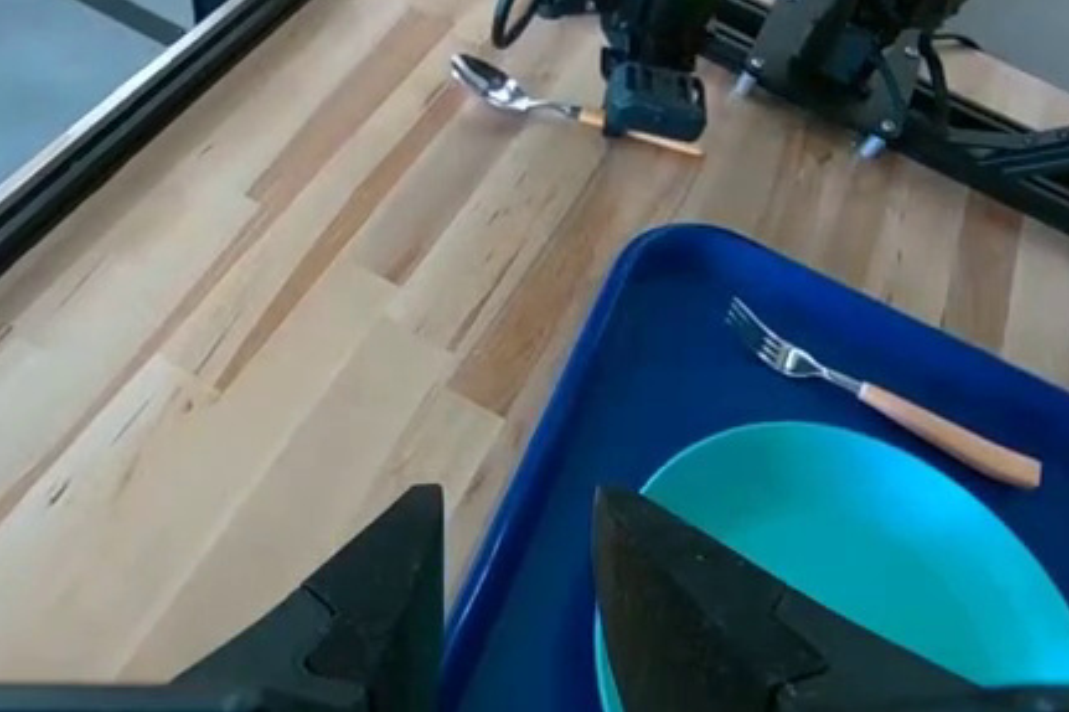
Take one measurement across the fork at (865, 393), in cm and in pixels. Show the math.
True size ≈ 20.3 cm
Opposite edges: (727, 319), (1035, 485)
Size in pixels = sqrt((1035 - 727)^2 + (485 - 319)^2) = 350 px
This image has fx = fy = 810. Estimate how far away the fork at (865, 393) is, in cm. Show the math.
Distance from the camera = focal length * true size / size in pixels = 810 * 20.3 / 350 = 47.0 cm
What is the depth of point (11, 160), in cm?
157.2
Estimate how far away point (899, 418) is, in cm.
48.2
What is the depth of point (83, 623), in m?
0.36
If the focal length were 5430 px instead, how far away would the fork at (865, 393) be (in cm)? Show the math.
Distance from the camera = focal length * true size / size in pixels = 5430 * 20.3 / 350 = 314.9 cm
